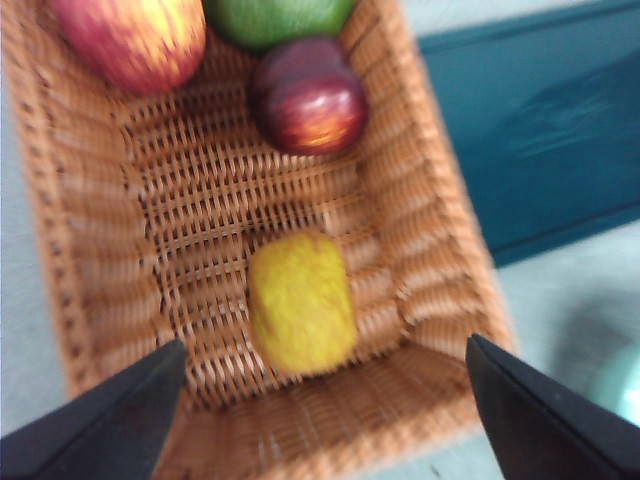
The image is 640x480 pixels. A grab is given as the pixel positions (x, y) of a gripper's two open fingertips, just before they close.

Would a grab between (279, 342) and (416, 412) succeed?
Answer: No

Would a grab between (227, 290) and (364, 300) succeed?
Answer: Yes

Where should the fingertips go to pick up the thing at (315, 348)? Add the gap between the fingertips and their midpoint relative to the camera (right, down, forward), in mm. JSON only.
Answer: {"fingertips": [[226, 309], [364, 296]], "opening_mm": 73, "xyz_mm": [-16, 33, 239]}

